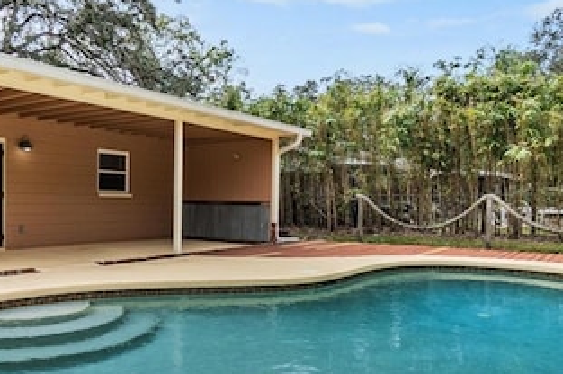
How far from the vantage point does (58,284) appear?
595 cm

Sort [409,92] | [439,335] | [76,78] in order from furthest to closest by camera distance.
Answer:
[409,92] > [76,78] > [439,335]

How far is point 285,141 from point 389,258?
156 inches

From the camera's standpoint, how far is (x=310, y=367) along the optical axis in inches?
171

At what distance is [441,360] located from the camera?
15.2 feet

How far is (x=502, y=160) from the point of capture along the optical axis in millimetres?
10962

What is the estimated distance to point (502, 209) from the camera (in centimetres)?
1094

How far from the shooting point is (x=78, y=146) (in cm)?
1043

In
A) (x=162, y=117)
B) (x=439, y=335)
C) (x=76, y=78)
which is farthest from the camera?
(x=162, y=117)

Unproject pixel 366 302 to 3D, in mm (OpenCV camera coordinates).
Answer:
(979, 1369, 6634)

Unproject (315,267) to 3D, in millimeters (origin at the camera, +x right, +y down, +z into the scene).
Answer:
(462, 1121, 7843)

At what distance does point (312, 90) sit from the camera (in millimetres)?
15882

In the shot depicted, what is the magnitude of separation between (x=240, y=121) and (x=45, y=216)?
150 inches

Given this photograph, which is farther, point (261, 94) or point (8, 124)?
point (261, 94)

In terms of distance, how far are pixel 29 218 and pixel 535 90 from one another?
9.22 meters

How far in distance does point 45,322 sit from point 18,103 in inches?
179

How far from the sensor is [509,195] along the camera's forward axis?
1112 centimetres

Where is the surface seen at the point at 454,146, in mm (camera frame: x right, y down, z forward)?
(3349, -756, 11450)

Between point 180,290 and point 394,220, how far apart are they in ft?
20.5

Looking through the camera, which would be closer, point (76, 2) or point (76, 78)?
point (76, 78)

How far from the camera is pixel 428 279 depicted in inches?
317

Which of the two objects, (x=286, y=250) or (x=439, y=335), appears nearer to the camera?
(x=439, y=335)

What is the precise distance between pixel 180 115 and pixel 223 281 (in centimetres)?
327
